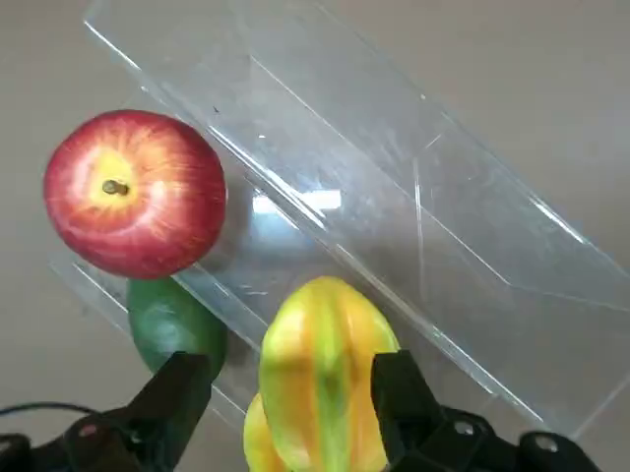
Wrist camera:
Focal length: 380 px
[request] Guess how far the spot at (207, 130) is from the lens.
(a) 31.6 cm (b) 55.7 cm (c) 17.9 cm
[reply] (a)
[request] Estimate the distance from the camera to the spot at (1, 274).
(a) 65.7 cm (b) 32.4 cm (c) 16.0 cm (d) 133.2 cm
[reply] (b)
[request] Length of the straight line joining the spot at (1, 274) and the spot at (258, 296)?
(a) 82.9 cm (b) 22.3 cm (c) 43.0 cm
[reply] (b)
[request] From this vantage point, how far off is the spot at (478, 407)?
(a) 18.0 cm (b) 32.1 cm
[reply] (b)
